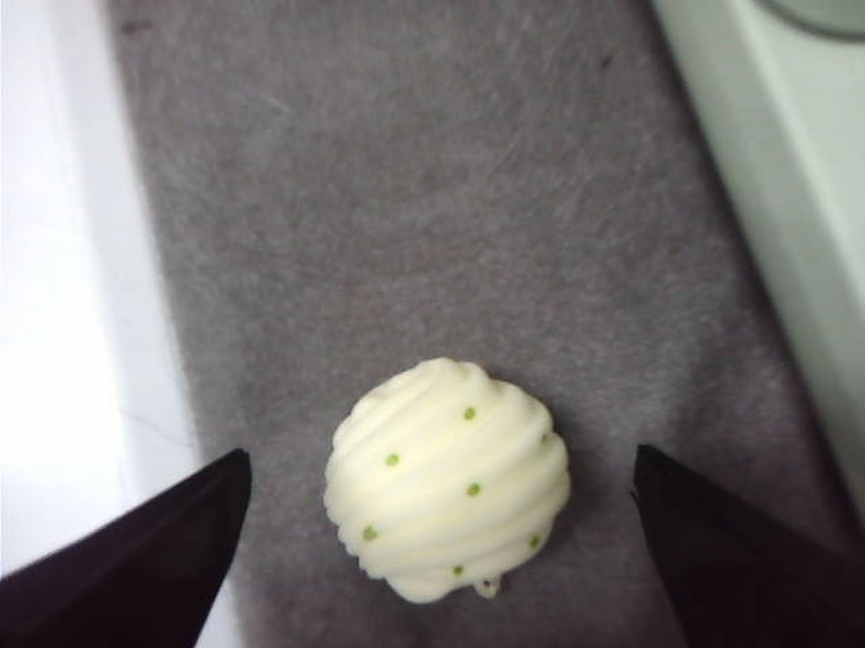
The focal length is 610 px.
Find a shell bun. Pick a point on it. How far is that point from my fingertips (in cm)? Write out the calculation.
Where the fingertips would meet: at (448, 468), depth ~ 12.3 cm
Shell bun: at (449, 496), depth ~ 13.0 cm
Forward = object depth - fingertip depth = 13.0 - 12.3 = 0.7 cm
Right of the fingertips ~ 0.0 cm
Down from the fingertips ~ 0.8 cm
Total distance = sqrt(forward**2 + right**2 + down**2) = sqrt(0.7**2 + 0.0**2 + 0.8**2) = 1.1 cm
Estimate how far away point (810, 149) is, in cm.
12.5
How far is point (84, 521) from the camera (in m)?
0.156
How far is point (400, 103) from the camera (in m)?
0.182
